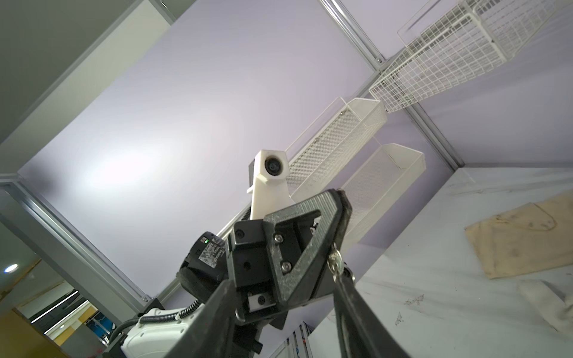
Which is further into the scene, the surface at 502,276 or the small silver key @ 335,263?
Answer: Probably the surface at 502,276.
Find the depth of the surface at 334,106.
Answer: 65cm.
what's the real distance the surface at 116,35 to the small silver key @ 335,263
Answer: About 106cm.
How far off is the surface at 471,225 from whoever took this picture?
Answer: The depth is 48cm.
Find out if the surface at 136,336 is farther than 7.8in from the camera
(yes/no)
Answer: Yes
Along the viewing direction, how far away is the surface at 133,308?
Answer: I'd say 60cm.
